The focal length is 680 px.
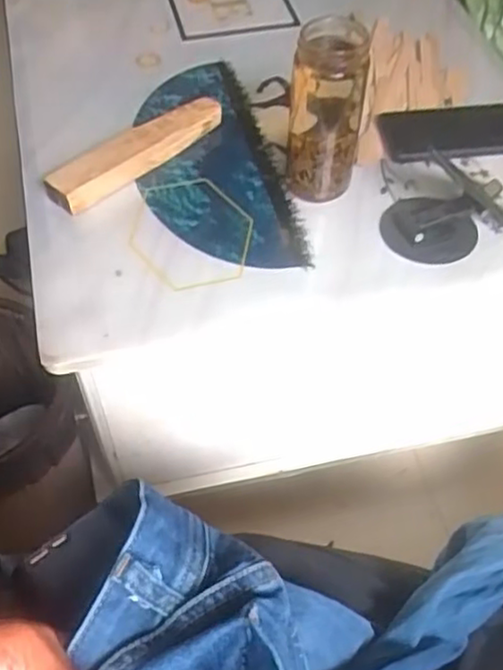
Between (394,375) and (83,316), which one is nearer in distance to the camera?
(83,316)

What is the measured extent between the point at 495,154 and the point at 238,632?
663mm

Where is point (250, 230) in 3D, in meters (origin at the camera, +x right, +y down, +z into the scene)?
(-0.002, -0.104, 0.711)

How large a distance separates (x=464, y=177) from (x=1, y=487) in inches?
23.39

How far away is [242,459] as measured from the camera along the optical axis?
0.85 m

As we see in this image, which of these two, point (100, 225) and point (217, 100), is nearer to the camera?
point (100, 225)

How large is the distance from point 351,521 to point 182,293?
1.452ft

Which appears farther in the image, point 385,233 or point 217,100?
point 217,100

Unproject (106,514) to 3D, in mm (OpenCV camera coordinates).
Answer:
(-78, 97, 356)

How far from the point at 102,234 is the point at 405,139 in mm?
378

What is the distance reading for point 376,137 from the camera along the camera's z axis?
0.82 metres

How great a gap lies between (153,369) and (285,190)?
0.24 metres

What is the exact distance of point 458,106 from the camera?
2.763ft

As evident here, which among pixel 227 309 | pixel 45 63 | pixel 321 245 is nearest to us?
pixel 227 309

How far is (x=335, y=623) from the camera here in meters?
0.44

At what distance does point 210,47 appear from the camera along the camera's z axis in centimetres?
92.8

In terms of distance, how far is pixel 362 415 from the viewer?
0.83 m

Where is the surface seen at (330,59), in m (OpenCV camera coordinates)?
(0.069, -0.238, 0.636)

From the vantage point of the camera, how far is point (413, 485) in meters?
0.96

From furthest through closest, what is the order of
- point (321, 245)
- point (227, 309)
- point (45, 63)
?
point (45, 63) > point (321, 245) > point (227, 309)

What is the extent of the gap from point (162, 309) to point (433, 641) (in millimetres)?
366

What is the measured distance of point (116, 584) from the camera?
307 mm

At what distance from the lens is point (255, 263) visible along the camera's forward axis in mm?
690
